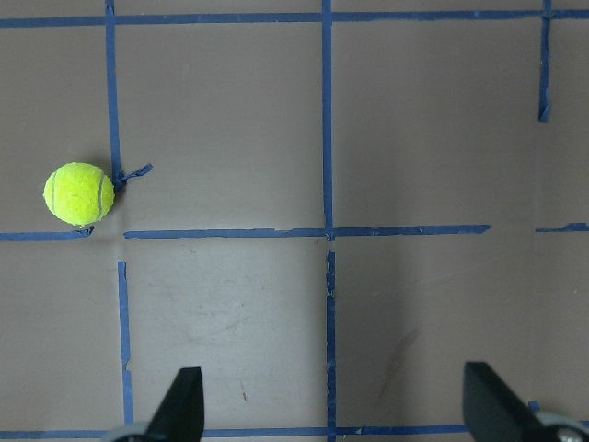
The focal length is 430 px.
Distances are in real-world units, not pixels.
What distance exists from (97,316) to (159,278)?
0.087 metres

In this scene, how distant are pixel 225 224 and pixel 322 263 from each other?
0.394 feet

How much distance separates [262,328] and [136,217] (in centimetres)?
19.3

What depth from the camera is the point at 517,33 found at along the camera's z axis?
472 millimetres

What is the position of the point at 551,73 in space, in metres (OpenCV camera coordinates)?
(0.284, -0.165, 0.476)

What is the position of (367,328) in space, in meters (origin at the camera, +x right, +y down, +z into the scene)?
(0.081, 0.127, 0.499)

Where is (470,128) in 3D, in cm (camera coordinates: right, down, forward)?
(19.5, -10.4, 48.1)

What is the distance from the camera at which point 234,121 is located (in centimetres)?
47.9

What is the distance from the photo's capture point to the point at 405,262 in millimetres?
493

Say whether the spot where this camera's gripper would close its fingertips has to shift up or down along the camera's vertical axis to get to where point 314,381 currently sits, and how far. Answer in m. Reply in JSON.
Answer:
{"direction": "down", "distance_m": 0.133}

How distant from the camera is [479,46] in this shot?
47.3 cm

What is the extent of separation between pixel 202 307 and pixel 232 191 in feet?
0.455

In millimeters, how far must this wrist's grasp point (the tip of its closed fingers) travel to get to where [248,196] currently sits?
343

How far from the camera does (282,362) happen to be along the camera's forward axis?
502mm

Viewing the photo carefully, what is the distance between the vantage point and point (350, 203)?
487 millimetres

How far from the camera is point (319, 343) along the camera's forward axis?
0.500 m

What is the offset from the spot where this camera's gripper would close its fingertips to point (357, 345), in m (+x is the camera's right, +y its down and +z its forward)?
(0.058, 0.089, 0.340)

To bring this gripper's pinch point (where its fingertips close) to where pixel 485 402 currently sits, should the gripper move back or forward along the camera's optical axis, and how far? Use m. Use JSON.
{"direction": "back", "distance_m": 0.033}

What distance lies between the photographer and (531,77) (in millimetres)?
476

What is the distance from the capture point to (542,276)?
0.494m

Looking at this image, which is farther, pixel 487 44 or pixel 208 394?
pixel 208 394

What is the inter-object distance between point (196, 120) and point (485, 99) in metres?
0.326

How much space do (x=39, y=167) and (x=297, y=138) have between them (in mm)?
295
